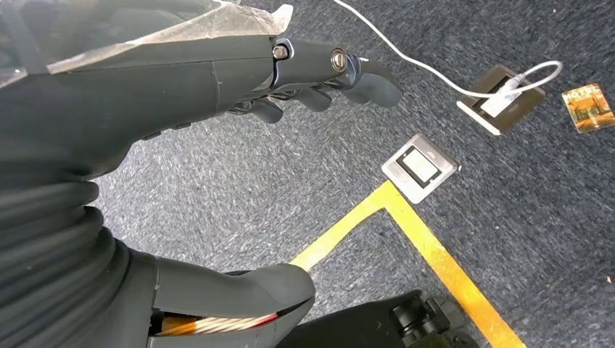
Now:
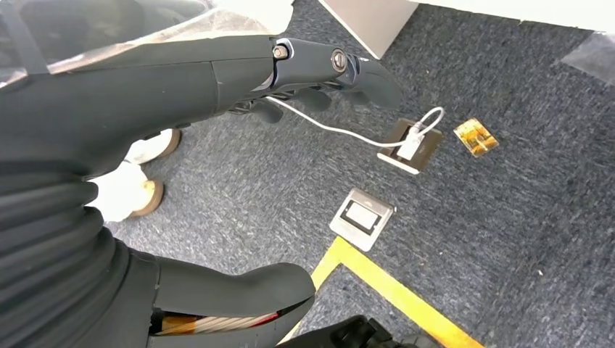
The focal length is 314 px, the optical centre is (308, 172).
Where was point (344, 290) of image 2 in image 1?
[381, 235]
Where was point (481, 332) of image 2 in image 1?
[514, 316]
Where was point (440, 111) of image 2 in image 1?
[556, 67]
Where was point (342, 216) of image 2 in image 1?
[398, 160]
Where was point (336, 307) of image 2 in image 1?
[368, 248]
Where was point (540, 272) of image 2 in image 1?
[609, 279]
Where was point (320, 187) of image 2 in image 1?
[381, 123]
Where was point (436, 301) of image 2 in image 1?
[475, 274]
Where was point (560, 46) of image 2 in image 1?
out of view
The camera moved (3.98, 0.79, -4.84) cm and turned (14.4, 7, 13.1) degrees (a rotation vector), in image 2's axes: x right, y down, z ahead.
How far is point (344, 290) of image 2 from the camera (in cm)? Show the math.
Same point in image 1: (381, 235)
Lens distortion: small
With the camera's turn undone = (381, 235) rotated by (-14.4, -7, -13.1) degrees = (368, 304)
Parallax in x = 368 − 344 = 24 px
Pixels from centre = 368 − 308 = 60 px
Depth = (focal length × move right − pixels from centre × move ahead) / parallax = (314 × 3.98 − 60 × (-4.84)) / 24 = (1249.72 − (-290.4)) / 24 = 1540.12 / 24 = 64.2 cm
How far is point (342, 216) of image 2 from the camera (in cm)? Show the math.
Same point in image 1: (398, 160)
Lens distortion: small
With the camera's turn undone = (398, 160) rotated by (-14.4, -7, -13.1) degrees = (363, 223)
Parallax in x = 363 − 342 = 21 px
Pixels from centre = 363 − 308 = 55 px
Depth = (focal length × move right − pixels from centre × move ahead) / parallax = (314 × 3.98 − 55 × (-4.84)) / 21 = (1249.72 − (-266.2)) / 21 = 1515.92 / 21 = 72.2 cm
